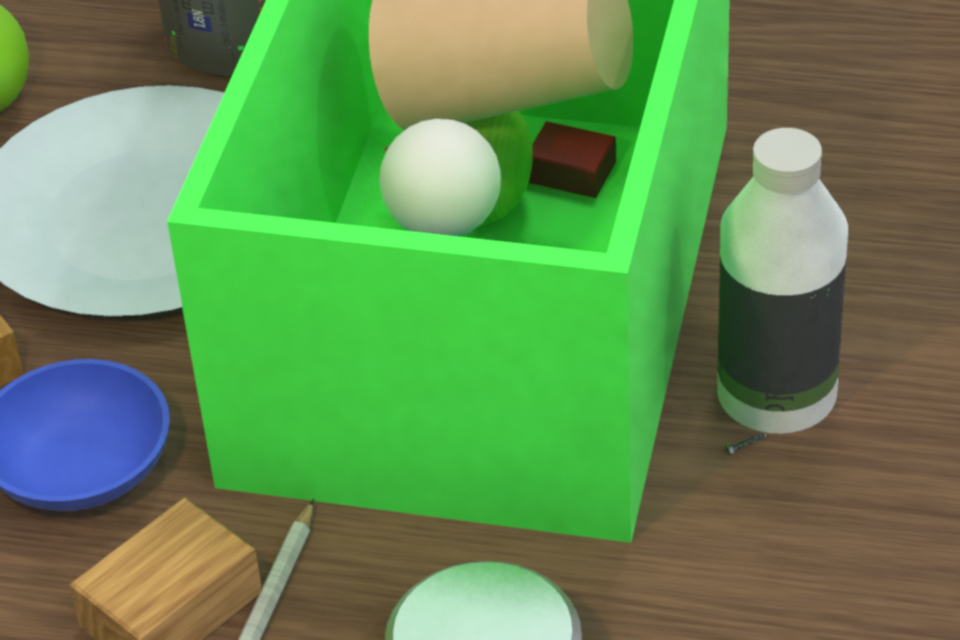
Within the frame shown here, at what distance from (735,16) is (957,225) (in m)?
0.209

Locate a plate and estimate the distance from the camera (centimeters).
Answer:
(100, 199), 136.9 centimeters

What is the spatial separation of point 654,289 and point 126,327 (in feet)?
0.966

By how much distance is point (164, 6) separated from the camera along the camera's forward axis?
1428mm

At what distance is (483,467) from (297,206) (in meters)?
0.183

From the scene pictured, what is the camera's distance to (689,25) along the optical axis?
1.182 m

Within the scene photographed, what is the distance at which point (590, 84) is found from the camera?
1219mm

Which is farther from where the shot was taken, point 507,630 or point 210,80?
point 210,80

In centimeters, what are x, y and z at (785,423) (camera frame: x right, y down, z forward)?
(14.5, 4.9, 122.4)

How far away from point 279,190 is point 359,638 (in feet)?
0.736

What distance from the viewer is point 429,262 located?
1.086m

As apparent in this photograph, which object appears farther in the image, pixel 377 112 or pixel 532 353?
pixel 377 112

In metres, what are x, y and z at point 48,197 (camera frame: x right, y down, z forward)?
(-0.230, -0.065, 1.370)

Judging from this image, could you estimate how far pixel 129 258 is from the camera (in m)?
1.334

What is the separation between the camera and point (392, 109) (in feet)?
4.094

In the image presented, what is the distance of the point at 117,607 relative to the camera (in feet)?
3.703

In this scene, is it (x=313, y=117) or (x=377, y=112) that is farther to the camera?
(x=377, y=112)

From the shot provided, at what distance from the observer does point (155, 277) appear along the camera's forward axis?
132.3 centimetres
